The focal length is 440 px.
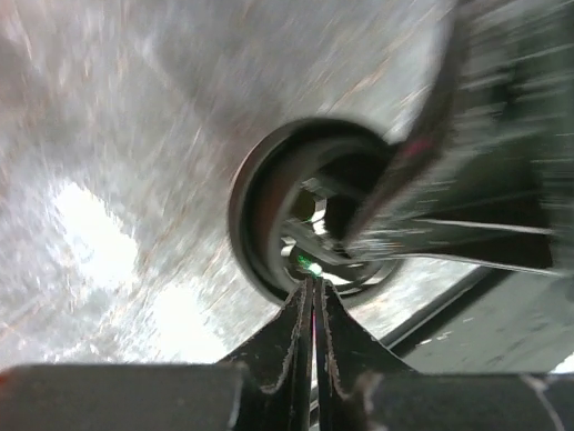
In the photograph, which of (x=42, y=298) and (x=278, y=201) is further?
(x=42, y=298)

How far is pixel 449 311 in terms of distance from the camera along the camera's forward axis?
1.092 feet

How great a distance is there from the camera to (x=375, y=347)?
8.7 centimetres

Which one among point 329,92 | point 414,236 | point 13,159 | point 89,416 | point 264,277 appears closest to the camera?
point 89,416

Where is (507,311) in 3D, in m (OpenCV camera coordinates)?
(0.183, 0.079, 0.343)

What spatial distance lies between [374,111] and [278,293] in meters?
0.152

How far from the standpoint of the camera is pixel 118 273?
0.869ft

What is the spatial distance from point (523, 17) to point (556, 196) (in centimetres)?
5.2

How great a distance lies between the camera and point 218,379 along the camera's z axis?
0.034 m

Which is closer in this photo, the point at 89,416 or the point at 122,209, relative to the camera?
the point at 89,416

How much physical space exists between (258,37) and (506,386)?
0.839ft

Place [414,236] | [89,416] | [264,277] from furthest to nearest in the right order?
[264,277], [414,236], [89,416]

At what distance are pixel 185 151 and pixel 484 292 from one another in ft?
0.823

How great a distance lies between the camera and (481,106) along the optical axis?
0.289 feet

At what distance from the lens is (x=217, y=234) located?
274 mm

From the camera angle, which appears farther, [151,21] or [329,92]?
[329,92]

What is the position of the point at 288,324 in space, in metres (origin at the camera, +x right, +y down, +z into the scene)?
(0.000, 0.026, 0.102)

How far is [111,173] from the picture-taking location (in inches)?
9.97

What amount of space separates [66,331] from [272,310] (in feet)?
0.411

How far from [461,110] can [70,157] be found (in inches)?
8.55

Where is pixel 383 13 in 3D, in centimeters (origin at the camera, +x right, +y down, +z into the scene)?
(6.0, -12.5, 27.1)

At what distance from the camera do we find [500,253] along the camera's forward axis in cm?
14.4

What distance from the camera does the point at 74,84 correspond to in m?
0.240
